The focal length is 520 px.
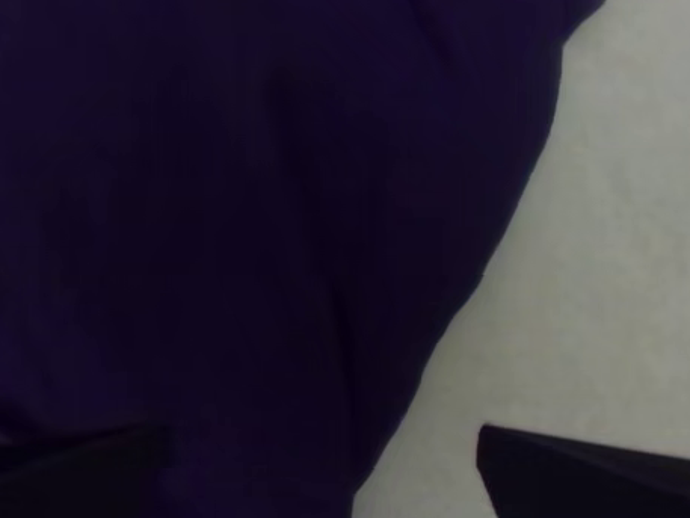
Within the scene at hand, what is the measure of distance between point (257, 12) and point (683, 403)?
0.234m

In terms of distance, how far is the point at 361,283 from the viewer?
0.169 m

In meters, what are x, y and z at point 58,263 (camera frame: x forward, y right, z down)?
(0.158, -0.097, 0.000)

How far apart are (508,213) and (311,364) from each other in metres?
0.086

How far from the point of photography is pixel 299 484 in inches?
6.51

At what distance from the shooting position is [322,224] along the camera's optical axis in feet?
0.553

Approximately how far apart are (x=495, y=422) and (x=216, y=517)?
10.6cm

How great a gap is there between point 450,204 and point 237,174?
7.2 cm

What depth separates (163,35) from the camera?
0.165 metres

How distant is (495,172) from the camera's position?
177 millimetres

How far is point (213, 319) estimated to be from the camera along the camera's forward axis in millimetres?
164

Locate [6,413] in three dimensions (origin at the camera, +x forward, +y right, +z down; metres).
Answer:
(0.153, -0.122, 0.053)

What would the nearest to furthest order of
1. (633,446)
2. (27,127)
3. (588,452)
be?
(588,452)
(27,127)
(633,446)

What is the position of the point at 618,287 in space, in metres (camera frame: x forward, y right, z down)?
(0.184, 0.107, 0.009)

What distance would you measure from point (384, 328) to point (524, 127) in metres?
0.089

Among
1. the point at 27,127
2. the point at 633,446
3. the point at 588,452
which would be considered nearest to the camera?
the point at 588,452

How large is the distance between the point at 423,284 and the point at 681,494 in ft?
0.419

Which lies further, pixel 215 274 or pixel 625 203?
pixel 625 203

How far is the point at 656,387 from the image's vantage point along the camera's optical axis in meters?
0.186

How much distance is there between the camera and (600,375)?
0.598 feet

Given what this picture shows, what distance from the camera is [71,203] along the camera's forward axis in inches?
6.26

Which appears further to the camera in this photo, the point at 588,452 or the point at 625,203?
the point at 625,203

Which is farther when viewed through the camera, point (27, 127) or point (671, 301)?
point (671, 301)
